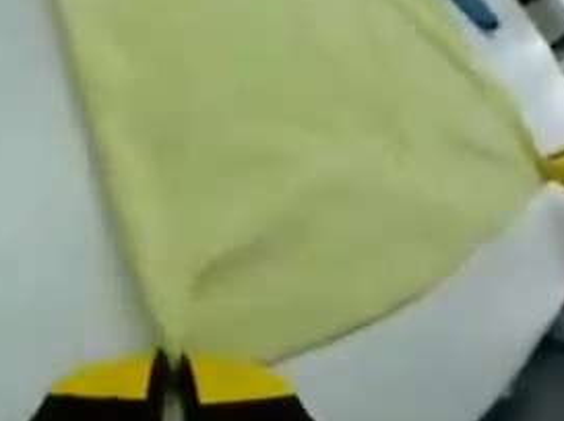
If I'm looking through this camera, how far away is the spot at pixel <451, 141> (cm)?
Roughly 26.6cm from the viewpoint.

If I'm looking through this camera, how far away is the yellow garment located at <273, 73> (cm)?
Around 19.6cm.

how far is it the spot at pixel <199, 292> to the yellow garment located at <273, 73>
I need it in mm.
Approximately 109mm.

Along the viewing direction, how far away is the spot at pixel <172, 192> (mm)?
Its depth is about 145mm.

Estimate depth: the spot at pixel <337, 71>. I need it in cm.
Depth: 22.5cm.

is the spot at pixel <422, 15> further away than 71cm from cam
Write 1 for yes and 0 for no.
0

